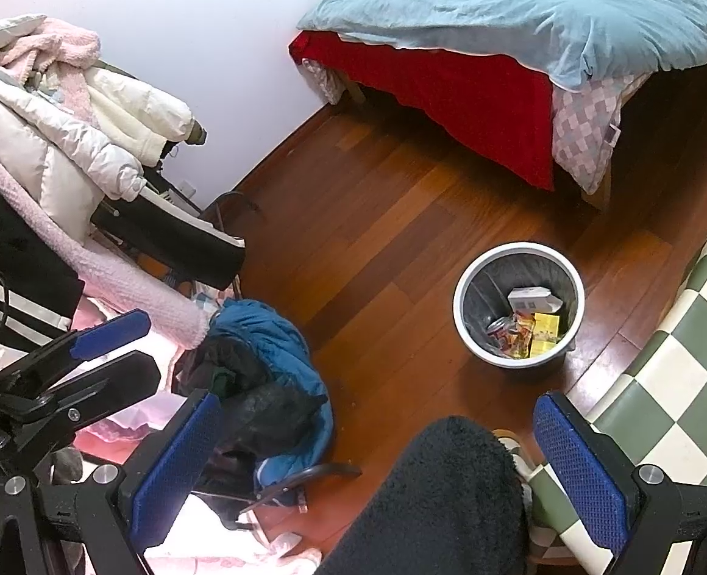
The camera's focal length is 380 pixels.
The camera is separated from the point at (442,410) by 885 millimeters.
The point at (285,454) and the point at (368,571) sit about 591 millimeters from each other.
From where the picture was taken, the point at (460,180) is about 1219 millimeters away.
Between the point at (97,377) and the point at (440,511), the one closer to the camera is the point at (97,377).
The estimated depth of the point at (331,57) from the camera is 1456 millimeters.
